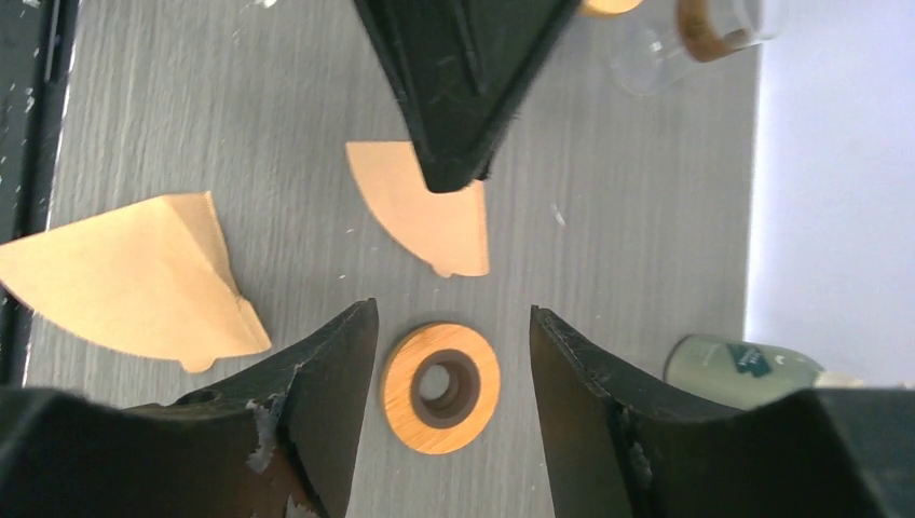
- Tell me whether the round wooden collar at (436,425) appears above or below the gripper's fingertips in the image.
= Below.
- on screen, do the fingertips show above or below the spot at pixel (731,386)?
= Above.
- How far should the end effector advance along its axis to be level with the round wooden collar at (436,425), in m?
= 0.047
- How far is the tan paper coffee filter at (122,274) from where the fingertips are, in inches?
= 9.3
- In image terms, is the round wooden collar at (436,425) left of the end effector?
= Yes.
